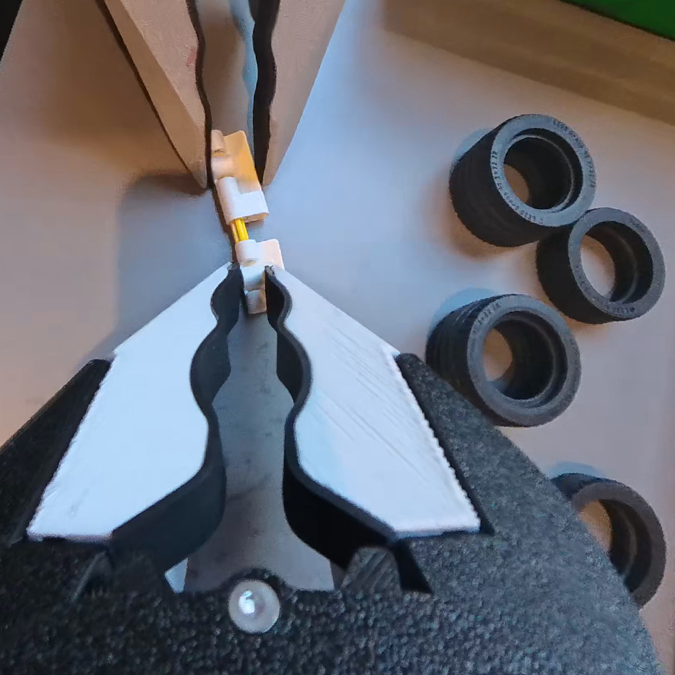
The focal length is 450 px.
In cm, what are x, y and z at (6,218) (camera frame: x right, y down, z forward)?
(-10.6, -3.8, 12.6)

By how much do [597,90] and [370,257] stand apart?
0.132 m

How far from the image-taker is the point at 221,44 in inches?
6.17

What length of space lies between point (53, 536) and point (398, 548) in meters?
0.048

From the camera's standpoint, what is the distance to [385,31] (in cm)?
18.1

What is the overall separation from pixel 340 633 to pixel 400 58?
0.640ft

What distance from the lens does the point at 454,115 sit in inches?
7.38

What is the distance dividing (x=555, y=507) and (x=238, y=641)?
0.050 metres

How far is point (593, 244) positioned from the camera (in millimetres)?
202

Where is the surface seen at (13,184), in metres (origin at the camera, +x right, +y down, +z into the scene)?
(-0.105, -0.050, 0.127)

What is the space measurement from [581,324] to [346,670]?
0.177 m

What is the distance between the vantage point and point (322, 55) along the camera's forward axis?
129mm

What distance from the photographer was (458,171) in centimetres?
17.8

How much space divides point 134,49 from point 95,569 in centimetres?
12.3

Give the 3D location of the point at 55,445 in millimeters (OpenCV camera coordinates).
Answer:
(-47, 18, 69)

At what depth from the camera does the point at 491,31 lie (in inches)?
7.79

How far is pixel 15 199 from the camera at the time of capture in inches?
5.01

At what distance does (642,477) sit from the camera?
0.196 meters
